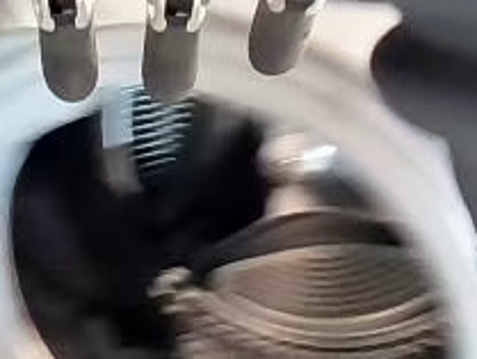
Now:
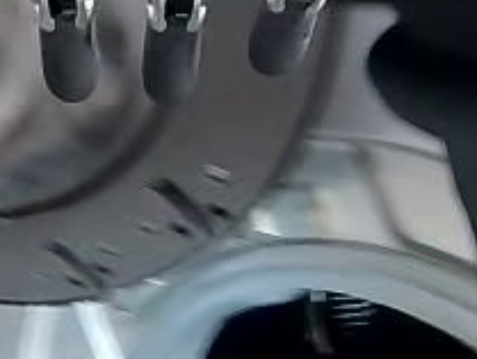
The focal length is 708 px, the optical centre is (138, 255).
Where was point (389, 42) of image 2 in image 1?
on the gripper
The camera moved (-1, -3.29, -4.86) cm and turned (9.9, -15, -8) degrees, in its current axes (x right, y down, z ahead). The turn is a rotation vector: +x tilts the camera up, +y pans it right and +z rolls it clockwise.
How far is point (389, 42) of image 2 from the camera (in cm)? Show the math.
Match in image 1: it moves with the camera, so can't triangulate
Depth ≈ 6.7 cm
